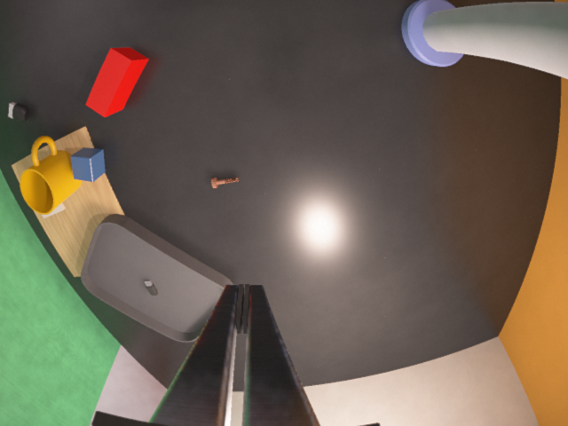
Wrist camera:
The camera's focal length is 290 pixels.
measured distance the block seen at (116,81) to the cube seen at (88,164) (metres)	0.131
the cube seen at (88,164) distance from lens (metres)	0.334
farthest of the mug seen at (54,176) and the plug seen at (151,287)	plug
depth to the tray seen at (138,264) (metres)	0.469
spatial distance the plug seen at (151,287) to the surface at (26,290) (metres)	0.561
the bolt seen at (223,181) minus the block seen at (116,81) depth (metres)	0.112
